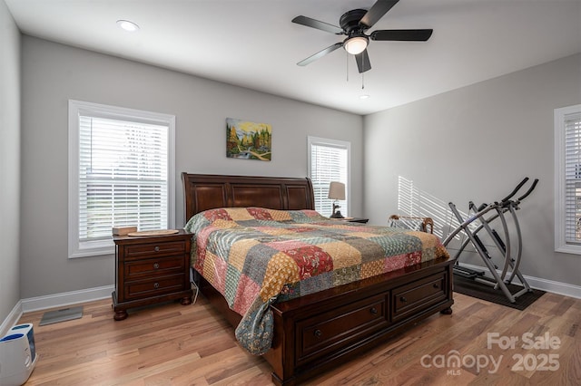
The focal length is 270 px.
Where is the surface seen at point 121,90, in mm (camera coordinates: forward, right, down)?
(3232, -2000, -1217)

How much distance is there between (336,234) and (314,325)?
96cm

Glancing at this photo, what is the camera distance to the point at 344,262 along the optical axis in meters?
1.94

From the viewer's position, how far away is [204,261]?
274 centimetres

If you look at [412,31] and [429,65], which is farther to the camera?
[429,65]

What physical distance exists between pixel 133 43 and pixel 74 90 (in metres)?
0.84

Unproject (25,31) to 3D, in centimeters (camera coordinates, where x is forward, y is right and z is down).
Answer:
(270, -261, -160)

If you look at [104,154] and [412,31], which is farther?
[104,154]

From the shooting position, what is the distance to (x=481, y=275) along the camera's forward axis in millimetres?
3623

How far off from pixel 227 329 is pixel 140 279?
1042mm

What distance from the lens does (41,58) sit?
2.84 meters

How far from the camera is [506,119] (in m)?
3.72

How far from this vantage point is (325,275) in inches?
72.6

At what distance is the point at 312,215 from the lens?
4.00m

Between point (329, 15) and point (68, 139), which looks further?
point (68, 139)

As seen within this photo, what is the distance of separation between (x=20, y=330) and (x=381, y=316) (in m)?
2.53

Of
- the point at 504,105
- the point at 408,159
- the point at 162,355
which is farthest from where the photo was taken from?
the point at 408,159

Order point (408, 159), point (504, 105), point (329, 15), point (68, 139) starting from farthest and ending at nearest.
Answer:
1. point (408, 159)
2. point (504, 105)
3. point (68, 139)
4. point (329, 15)

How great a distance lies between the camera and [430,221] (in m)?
4.38

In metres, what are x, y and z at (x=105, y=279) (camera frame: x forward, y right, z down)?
(3.14, -2.12, 0.99)

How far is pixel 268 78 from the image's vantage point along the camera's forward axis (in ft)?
12.5

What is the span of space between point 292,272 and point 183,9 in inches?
94.3

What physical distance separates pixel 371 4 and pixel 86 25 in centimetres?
266
